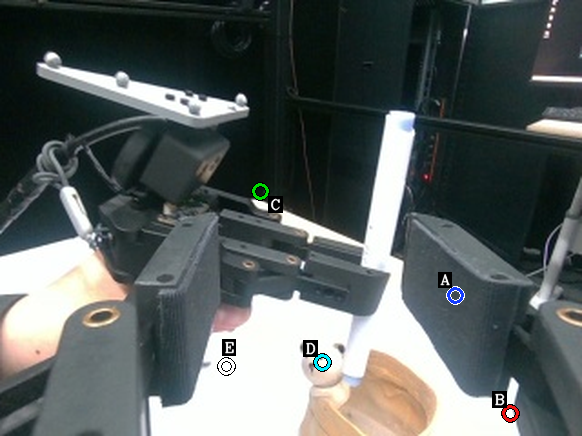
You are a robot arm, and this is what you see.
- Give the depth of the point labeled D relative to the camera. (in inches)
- About 9.1 in.
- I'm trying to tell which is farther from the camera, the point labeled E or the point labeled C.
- The point labeled C.
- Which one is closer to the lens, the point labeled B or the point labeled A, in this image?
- The point labeled A.
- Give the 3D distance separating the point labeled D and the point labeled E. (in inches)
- About 6.1 in.
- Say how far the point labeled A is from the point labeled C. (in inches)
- About 65.3 in.
